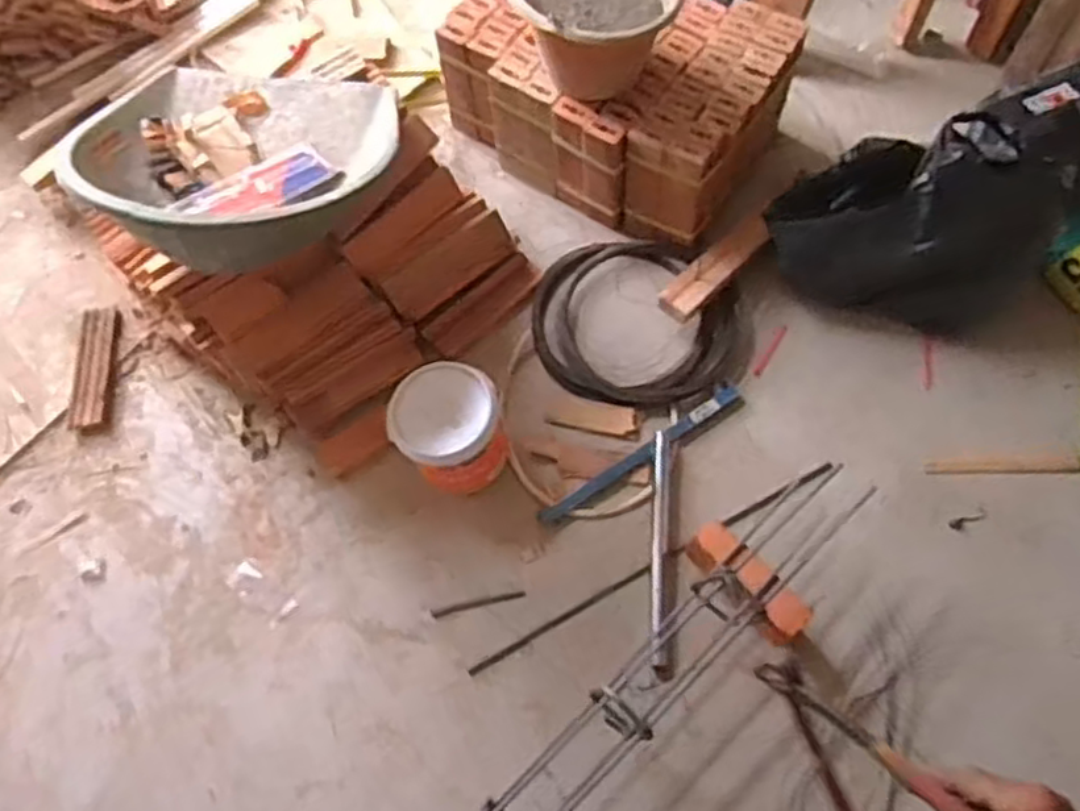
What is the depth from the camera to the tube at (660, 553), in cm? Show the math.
Edge pixels: (659, 429), (662, 678)
Actual size across the line of sight ≈ 36.9 cm
Apparent size = √((662 − 659)² + (678 − 429)²) = 249 px
Focal length ≈ 890 px
Depth = focal length × actual size / apparent size = 890 × 36.9 / 249 = 131.9 cm
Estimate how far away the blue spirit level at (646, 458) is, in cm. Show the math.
Edge pixels: (545, 522), (738, 390)
Actual size across the line of sight ≈ 36.6 cm
Apparent size = √((738 − 545)² + (522 − 390)²) = 234 px
Depth = focal length × actual size / apparent size = 890 × 36.6 / 234 = 139.2 cm
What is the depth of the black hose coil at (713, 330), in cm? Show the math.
Edge pixels: (530, 330), (750, 330)
Actual size across the line of sight ≈ 36.3 cm
Apparent size = 750 − 530 = 220 px
Depth = focal length × actual size / apparent size = 890 × 36.3 / 220 = 146.8 cm
